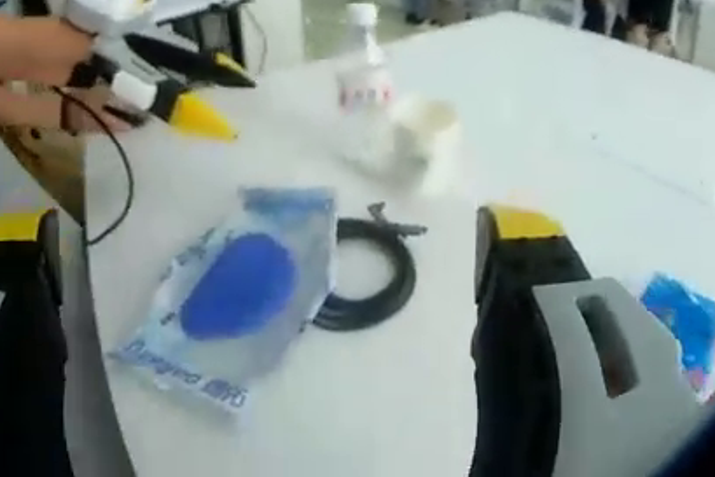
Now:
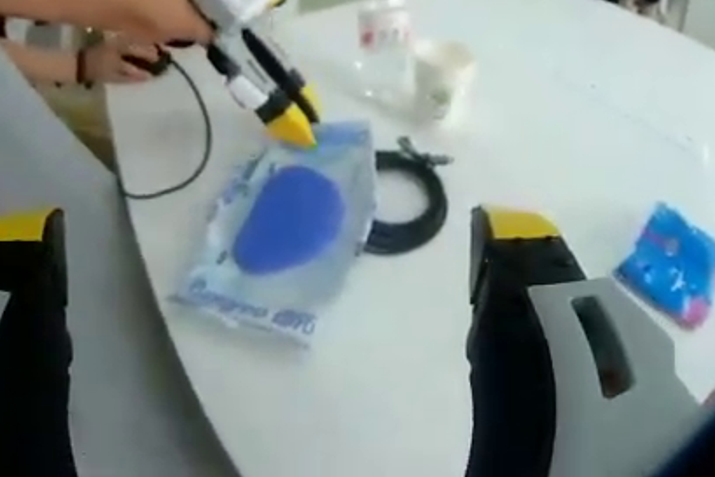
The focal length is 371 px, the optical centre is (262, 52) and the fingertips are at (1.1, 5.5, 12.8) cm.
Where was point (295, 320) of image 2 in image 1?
[224, 392]
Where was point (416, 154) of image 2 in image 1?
[386, 223]
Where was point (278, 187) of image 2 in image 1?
[234, 254]
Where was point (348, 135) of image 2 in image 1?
[313, 203]
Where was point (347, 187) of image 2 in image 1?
[303, 258]
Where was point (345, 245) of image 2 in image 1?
[291, 319]
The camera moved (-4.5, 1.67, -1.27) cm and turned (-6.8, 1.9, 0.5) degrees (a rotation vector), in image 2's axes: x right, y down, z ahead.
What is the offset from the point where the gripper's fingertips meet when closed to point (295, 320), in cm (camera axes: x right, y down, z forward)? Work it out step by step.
In image 1: (224, 392)
Lens distortion: too large to triangulate
Depth by eye ≈ 18.1 cm
Right of the camera ≈ 2.0 cm
Down from the camera ≈ 16.3 cm
Offset = (right, down, depth) − fingertips = (2.0, 16.3, 18.1) − (1.1, 5.5, 12.8) = (0.9, 10.8, 5.3) cm
Between the fingers? no
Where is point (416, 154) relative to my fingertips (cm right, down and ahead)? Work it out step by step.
In image 1: (386, 223)
Lens distortion: noticeable, but triangulation still works here
Corrected for the turn = (386, 223) rotated by (6.8, -1.9, -0.5) degrees = (368, 170)
Disparity in x = 368 − 416 = -48 px
Pixels from centre = 368 − 262 = 106 px
Depth = (focal length × move right − pixels from centre × move ahead) ÷ disparity = (371 × (-4.5) − 106 × (-1.27)) ÷ (-48) = (-1669.5 − (-134.62)) ÷ (-48) = -1534.88 ÷ (-48) = 32.0 cm
Right of the camera ≈ 14.6 cm
Down from the camera ≈ 9.7 cm
Offset = (right, down, depth) − fingertips = (14.6, 9.7, 32.0) − (1.1, 5.5, 12.8) = (13.5, 4.2, 19.2) cm
Between the fingers? no
